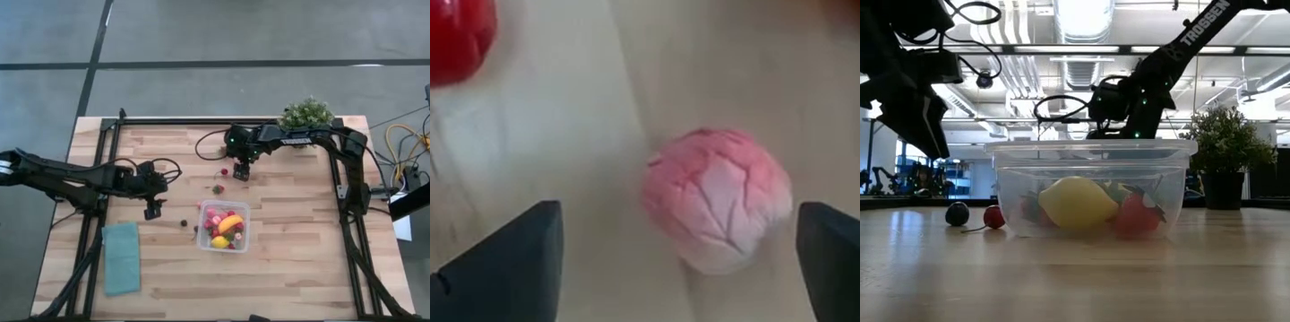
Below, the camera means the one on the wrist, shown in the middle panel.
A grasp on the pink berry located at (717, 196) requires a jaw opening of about 1.0 inches.
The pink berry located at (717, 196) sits 3.7 inches from the camera.
